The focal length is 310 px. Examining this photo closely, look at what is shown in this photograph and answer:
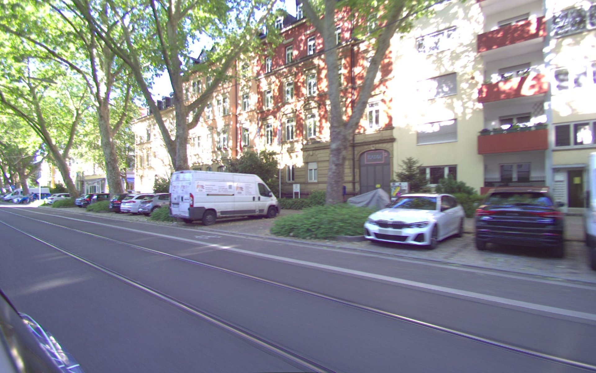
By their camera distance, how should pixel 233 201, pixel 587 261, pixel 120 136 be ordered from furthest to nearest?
1. pixel 120 136
2. pixel 233 201
3. pixel 587 261

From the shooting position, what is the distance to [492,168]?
60.3 feet

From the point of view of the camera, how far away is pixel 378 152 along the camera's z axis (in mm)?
22110

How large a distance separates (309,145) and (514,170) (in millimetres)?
14672

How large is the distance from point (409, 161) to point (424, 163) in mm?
995

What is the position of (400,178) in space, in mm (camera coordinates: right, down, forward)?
(7234, -442, 20908)

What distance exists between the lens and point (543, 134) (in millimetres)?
15336

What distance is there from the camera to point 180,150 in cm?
1731

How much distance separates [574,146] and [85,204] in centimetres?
3617

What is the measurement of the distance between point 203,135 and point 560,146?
103 feet

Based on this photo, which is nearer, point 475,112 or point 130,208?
point 475,112

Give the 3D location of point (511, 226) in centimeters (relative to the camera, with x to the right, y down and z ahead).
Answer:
(496, 91, 704)

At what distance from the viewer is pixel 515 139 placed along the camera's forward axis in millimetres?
16070

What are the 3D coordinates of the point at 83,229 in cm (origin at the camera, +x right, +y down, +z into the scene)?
(-888, 181, 1312)

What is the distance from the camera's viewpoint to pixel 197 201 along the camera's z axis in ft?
44.7

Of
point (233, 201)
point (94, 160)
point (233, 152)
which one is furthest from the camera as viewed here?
point (94, 160)

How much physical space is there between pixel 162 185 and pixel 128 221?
2039 cm

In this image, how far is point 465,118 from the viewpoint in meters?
18.3

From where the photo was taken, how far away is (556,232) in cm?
658

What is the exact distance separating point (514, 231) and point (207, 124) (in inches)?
1288

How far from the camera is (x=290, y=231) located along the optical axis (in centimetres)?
1056

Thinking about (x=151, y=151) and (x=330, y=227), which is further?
(x=151, y=151)

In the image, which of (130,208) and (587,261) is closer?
(587,261)
